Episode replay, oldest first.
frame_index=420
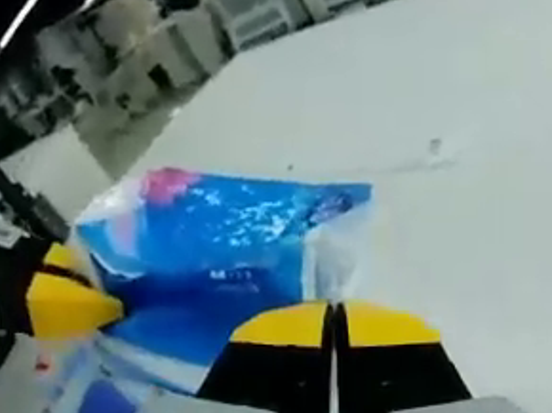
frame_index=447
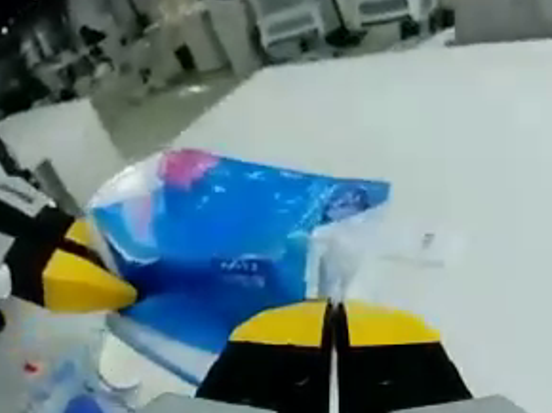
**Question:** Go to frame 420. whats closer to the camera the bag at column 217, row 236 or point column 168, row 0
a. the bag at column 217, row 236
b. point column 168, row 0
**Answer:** a

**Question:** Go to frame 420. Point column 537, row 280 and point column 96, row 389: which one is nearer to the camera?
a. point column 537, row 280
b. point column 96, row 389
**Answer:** a

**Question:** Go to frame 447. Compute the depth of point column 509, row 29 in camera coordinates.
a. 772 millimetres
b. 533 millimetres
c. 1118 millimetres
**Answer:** c

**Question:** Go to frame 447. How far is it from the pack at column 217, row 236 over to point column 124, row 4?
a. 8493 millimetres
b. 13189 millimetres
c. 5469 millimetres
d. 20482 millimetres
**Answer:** c

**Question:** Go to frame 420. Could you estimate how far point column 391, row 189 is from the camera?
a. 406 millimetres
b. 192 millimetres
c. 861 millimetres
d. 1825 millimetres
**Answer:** a

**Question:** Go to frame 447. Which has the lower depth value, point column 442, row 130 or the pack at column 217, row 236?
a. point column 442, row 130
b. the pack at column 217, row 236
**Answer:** b

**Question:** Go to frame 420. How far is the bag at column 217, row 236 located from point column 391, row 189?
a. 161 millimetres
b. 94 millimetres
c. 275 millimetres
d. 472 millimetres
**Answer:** c

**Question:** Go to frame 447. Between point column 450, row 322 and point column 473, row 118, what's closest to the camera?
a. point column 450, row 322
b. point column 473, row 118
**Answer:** a

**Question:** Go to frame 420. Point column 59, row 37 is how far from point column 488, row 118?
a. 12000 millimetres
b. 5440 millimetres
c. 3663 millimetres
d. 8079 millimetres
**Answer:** b

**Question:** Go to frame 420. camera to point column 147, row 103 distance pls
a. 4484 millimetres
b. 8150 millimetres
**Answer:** a

